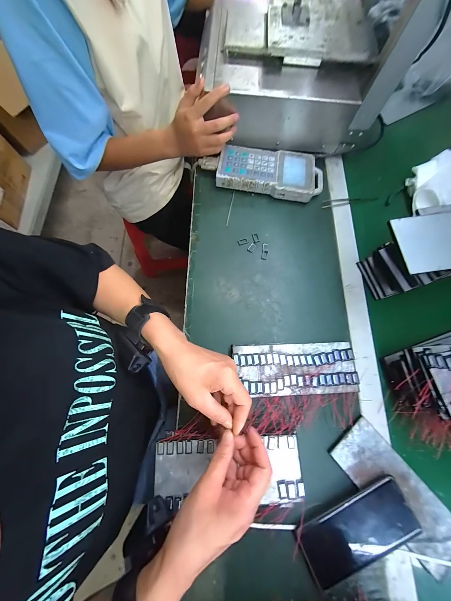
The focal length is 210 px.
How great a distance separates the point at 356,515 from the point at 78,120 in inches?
31.83

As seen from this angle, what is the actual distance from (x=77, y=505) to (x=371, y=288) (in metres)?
0.520

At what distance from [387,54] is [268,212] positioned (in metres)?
0.282

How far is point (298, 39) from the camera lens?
37.7cm

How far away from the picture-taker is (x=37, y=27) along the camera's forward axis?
0.319m

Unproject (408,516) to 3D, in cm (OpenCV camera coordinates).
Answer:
(25.5, 30.0, 29.6)

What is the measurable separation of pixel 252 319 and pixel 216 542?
0.276m

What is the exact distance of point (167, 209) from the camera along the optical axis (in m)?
0.753

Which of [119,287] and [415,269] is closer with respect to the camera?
[415,269]

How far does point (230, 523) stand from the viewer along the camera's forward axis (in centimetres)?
20.3

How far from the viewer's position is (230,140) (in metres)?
0.453

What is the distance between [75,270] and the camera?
0.935 ft

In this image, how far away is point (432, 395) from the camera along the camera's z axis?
29.2 cm

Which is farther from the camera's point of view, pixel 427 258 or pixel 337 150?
pixel 337 150

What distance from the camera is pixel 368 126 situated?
0.426 meters

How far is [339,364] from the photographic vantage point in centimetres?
35.5

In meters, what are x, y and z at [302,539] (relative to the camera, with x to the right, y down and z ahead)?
(0.105, 0.325, 0.290)

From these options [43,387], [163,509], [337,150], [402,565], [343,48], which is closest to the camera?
[43,387]

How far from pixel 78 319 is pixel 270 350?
0.287 m

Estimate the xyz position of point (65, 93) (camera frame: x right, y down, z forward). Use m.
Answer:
(-0.286, -0.371, 0.381)

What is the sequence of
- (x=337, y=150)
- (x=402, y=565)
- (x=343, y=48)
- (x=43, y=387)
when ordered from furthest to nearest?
1. (x=337, y=150)
2. (x=343, y=48)
3. (x=402, y=565)
4. (x=43, y=387)

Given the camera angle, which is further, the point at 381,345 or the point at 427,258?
the point at 381,345

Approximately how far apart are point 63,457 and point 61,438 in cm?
1.8
